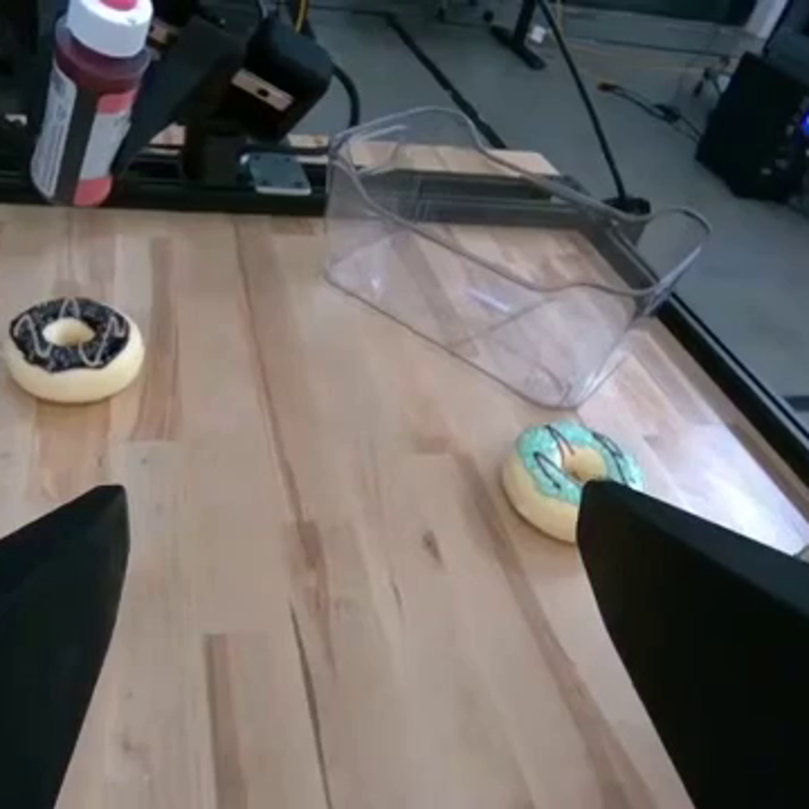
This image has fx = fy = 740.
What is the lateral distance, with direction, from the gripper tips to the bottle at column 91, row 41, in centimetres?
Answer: I'd say 8.7 centimetres to the left.
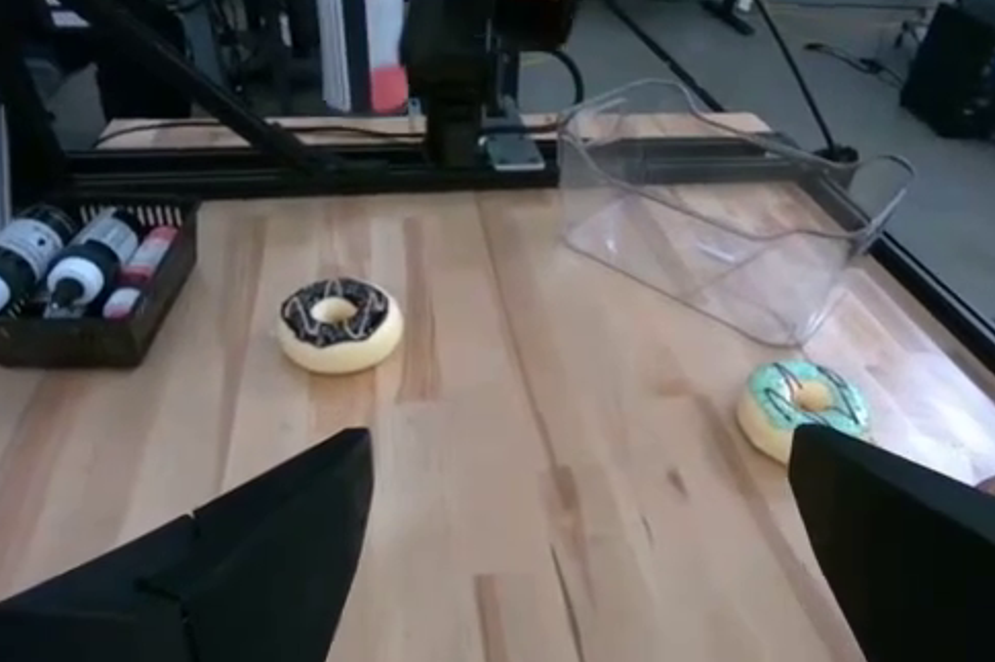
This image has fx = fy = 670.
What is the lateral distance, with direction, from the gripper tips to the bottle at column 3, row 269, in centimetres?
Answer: I'd say 33.3 centimetres to the left.
